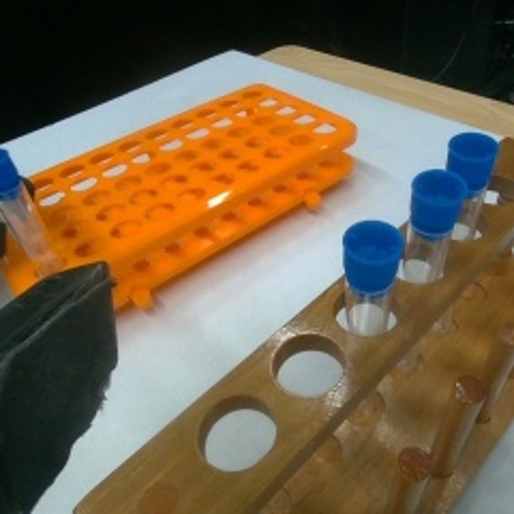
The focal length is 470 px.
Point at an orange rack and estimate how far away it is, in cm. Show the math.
Location: (146, 204)
Endpoints: (59, 254), (355, 128)
Size in pixels = sqrt((355 - 59)^2 + (254 - 128)^2) = 322 px
True size ≈ 20.9 cm
Depth = focal length * true size / size in pixels = 470 * 20.9 / 322 = 30.5 cm
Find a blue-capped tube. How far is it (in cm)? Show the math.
Location: (373, 243)
Endpoints: (345, 278), (392, 278)
Size in pixels = 392 - 345 = 47 px
True size ≈ 1.3 cm
Depth = focal length * true size / size in pixels = 470 * 1.3 / 47 = 13.0 cm
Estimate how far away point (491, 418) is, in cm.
20.0
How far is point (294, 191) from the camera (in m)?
0.326
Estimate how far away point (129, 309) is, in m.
0.288
